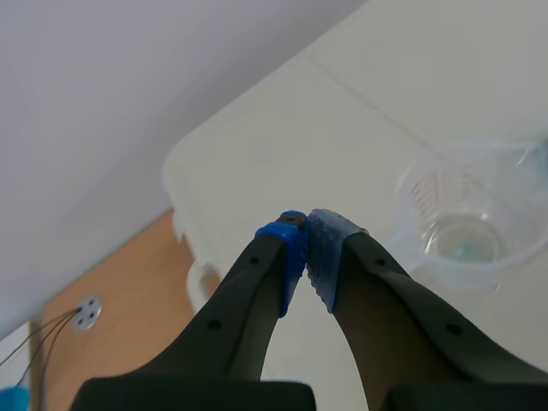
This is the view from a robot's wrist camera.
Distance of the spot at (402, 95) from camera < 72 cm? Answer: yes
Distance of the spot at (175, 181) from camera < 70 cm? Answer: yes
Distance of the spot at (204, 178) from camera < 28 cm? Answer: no
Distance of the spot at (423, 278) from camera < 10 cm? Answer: no
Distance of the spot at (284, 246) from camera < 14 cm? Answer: yes
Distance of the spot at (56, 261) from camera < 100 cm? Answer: yes
